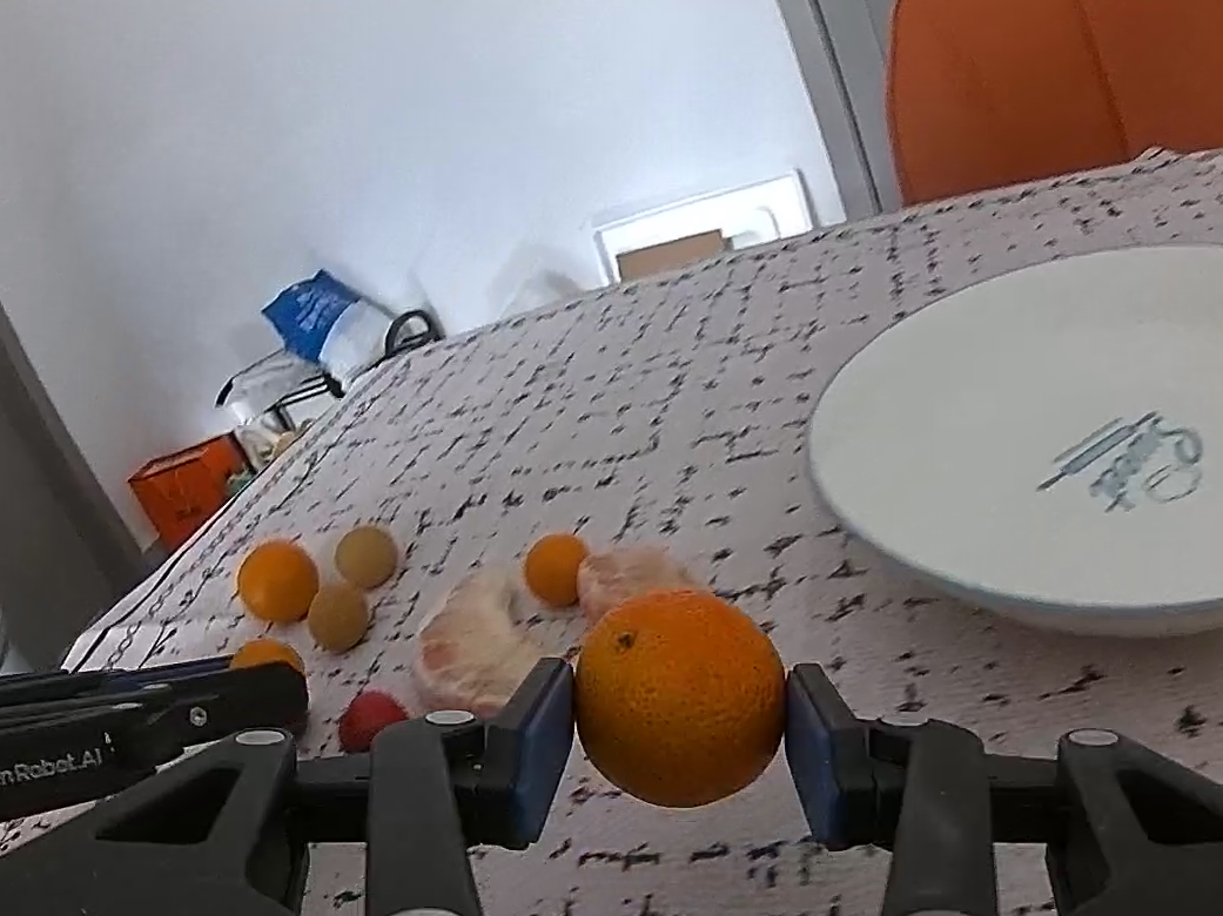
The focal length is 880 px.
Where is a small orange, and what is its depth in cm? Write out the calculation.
Location: (674, 678)
Edge pixels: (680, 591), (680, 807)
Size in pixels = 807 - 591 = 216 px
Physical size ~ 3.3 cm
Depth = focal length * physical size / size in pixels = 880 * 3.3 / 216 = 13.4 cm
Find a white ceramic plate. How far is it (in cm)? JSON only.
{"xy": [1158, 439], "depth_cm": 25.6}
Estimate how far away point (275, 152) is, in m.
1.890
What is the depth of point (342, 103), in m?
1.807
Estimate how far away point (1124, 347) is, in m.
0.293
